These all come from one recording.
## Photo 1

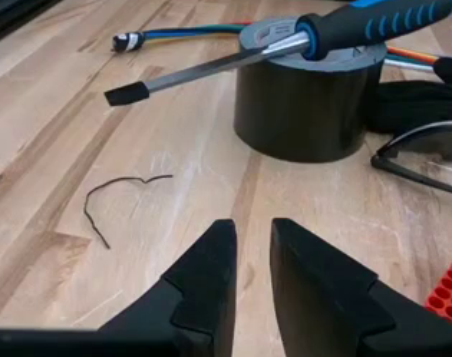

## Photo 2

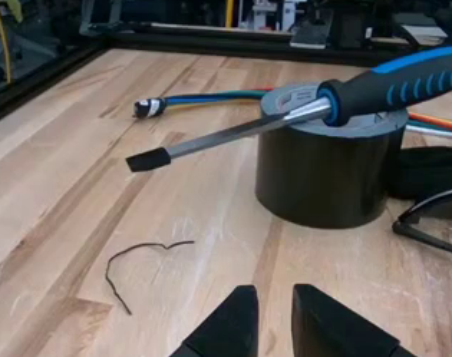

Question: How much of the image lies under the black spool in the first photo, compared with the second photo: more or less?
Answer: more

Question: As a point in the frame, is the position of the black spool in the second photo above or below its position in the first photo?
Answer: below

